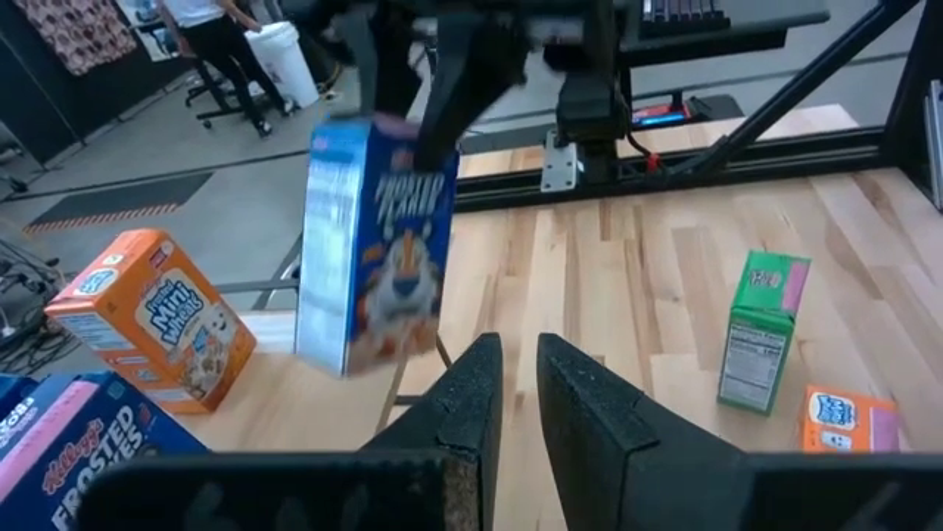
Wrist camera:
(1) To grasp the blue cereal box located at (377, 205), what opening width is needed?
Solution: Approximately 3.0 inches.
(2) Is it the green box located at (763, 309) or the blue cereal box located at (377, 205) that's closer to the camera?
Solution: The blue cereal box.
